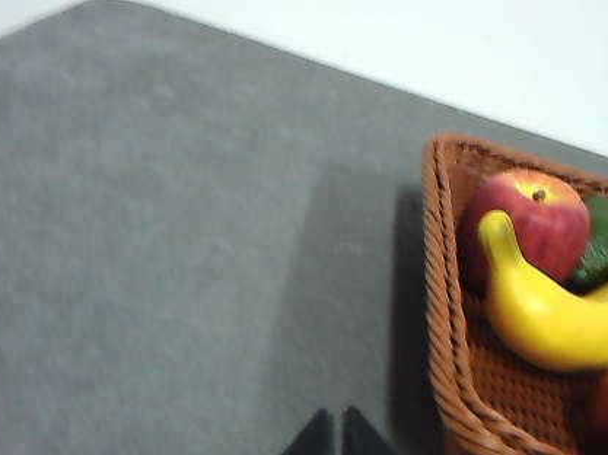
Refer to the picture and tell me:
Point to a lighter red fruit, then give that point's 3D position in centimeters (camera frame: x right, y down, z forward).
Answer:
(531, 220), at (11.8, -0.3, 33.9)

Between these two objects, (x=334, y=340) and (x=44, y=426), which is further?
(x=334, y=340)

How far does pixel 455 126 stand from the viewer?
2.173 ft

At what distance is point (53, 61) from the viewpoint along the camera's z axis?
1.676 feet

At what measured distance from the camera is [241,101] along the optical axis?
55.3 cm

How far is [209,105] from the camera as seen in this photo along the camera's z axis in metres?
0.527

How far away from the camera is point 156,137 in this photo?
455mm

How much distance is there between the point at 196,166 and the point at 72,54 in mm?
173

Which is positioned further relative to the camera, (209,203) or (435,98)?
(435,98)

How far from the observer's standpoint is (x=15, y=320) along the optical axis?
0.281m

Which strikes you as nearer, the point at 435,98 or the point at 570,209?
the point at 570,209

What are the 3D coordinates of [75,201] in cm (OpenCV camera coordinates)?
(-12.2, -1.3, 36.4)

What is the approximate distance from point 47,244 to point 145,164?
0.106m

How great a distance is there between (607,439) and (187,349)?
184 mm

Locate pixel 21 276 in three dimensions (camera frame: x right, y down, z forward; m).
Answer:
(-0.126, 0.022, 0.304)

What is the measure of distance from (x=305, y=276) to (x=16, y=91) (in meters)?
0.239

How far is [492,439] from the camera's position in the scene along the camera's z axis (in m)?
0.208

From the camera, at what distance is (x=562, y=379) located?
1.088 feet

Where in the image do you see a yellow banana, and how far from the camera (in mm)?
[598,304], 322 mm
